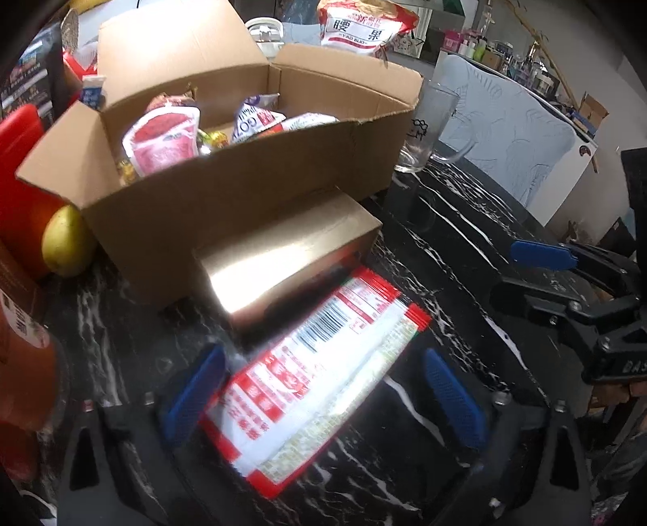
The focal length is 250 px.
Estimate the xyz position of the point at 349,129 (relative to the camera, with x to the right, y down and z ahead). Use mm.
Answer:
(15, -81, 123)

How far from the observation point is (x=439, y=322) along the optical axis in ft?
0.497

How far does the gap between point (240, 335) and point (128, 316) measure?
8.3cm

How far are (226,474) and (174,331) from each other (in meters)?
0.086

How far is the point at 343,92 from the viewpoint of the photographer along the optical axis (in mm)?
205

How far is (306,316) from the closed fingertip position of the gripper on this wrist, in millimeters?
15

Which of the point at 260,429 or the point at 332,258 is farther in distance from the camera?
the point at 332,258

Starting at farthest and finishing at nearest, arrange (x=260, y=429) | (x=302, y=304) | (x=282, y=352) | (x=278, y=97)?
(x=278, y=97) > (x=302, y=304) > (x=282, y=352) > (x=260, y=429)

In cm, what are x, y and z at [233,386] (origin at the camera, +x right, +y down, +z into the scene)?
(-4.4, 5.6, 10.8)

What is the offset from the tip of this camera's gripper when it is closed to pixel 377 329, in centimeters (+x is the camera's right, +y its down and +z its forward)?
(3.1, -0.4, 0.3)

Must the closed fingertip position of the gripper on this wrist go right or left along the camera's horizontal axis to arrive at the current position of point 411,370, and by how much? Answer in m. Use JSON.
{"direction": "right", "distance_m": 0.053}

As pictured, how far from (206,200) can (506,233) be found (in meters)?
0.295

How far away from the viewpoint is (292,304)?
0.479 ft

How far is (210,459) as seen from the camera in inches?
3.50

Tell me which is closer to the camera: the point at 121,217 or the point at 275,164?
the point at 121,217

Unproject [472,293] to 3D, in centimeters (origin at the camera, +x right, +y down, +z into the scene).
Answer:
(11.9, 1.5, 17.0)

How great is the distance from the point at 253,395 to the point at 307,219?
97 millimetres

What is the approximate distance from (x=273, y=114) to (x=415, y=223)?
0.177m

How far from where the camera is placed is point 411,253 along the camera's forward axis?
18.5 centimetres

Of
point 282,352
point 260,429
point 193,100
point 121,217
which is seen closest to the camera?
point 121,217

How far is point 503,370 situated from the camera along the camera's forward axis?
13.3 centimetres

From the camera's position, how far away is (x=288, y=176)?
0.402 feet

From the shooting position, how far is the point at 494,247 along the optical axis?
0.681 feet

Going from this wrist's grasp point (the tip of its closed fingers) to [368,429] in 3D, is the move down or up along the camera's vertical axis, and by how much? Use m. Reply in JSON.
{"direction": "down", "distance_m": 0.046}

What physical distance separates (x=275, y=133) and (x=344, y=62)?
0.616 ft

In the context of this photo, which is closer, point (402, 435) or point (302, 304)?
point (402, 435)

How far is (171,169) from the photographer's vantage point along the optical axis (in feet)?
0.251
